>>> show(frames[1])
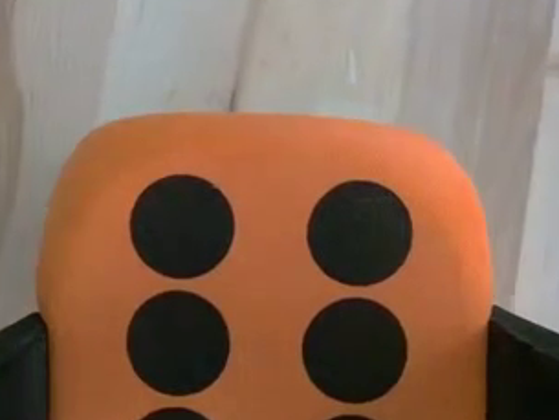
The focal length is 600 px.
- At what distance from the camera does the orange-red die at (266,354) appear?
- 3.8 inches
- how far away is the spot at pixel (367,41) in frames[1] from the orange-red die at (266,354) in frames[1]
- 4.8 inches
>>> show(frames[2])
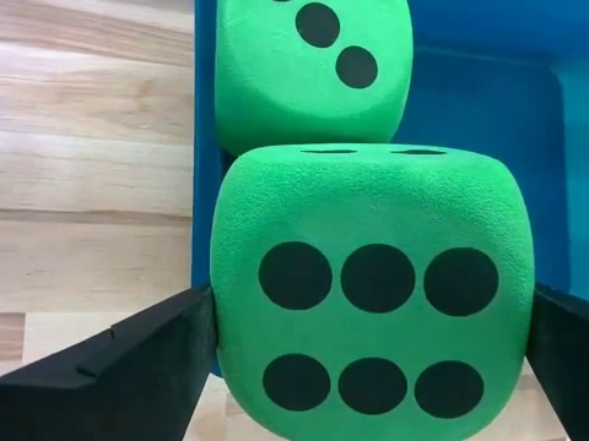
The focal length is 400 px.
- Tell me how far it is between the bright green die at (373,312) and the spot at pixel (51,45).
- 8.5 inches
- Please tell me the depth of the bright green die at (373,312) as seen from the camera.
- 3.6 inches
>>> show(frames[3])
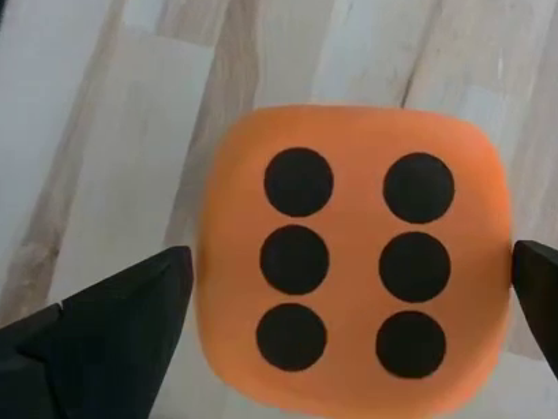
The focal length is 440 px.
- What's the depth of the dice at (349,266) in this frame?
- 4.2 inches
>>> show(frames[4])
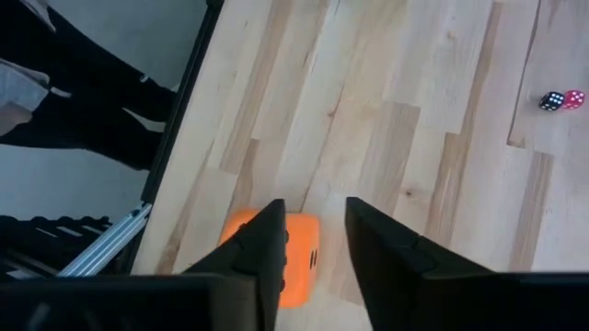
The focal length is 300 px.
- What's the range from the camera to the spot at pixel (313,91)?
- 13.9 inches
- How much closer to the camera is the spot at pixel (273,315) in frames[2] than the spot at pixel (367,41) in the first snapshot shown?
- 3.7 inches
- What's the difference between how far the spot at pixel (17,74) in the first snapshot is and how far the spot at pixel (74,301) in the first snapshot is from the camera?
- 3.3 inches
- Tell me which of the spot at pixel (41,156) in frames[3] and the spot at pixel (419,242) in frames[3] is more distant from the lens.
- The spot at pixel (41,156) in frames[3]
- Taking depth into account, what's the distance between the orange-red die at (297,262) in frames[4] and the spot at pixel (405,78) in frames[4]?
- 9.1 inches
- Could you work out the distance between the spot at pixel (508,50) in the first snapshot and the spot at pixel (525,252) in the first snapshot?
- 2.5 inches
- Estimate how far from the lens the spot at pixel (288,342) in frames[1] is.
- 3.9 inches
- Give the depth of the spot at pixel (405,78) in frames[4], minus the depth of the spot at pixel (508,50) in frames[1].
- 5.4 inches
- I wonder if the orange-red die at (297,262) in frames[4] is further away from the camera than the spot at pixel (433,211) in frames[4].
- No
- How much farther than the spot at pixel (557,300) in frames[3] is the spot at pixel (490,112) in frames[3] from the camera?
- 3.6 inches
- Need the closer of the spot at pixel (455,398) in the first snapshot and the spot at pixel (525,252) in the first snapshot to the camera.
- The spot at pixel (455,398) in the first snapshot
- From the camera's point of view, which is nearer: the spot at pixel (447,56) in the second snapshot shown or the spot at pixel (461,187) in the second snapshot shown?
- The spot at pixel (461,187) in the second snapshot shown
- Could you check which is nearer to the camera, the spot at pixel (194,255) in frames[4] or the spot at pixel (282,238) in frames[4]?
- The spot at pixel (282,238) in frames[4]
